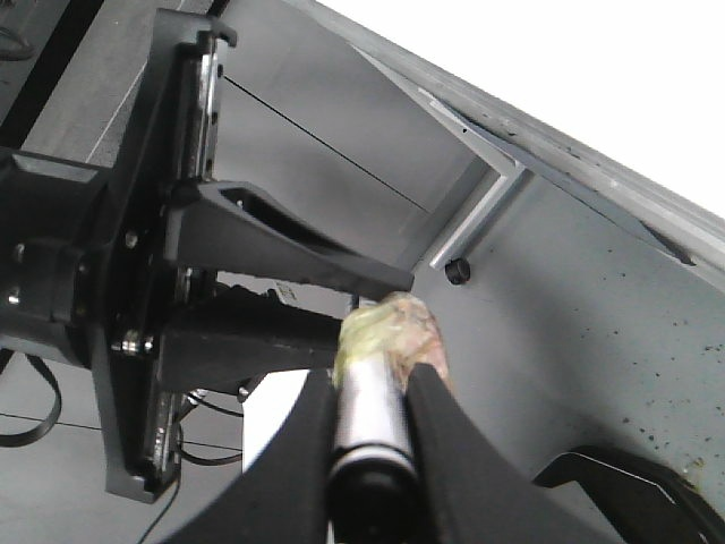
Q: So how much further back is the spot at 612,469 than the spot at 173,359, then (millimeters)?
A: 719
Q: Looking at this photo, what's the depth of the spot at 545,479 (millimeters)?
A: 977
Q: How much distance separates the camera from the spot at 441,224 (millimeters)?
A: 1414
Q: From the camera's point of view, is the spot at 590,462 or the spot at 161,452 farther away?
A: spot at 590,462
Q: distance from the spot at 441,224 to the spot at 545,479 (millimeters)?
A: 656
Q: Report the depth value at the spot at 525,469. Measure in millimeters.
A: 1108
